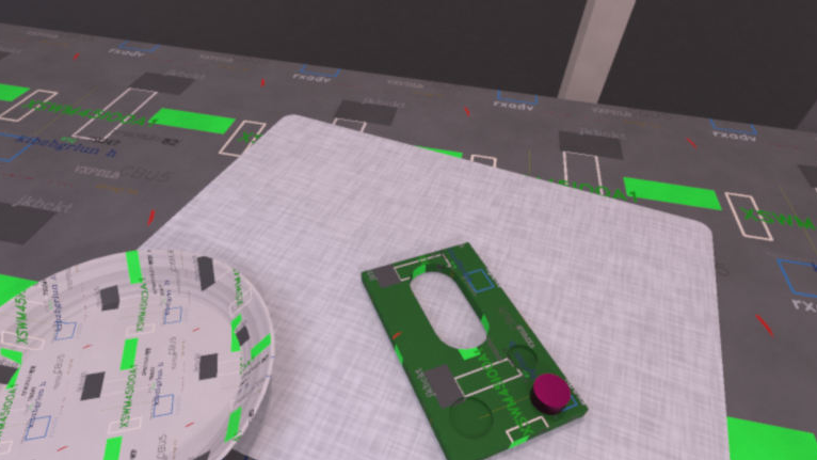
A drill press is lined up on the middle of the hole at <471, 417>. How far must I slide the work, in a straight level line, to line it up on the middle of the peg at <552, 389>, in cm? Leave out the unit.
5.9
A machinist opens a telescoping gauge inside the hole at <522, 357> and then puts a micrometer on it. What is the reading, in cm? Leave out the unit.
2.3
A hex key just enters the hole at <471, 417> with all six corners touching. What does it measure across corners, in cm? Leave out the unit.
3.1
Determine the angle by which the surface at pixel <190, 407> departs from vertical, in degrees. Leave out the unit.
90
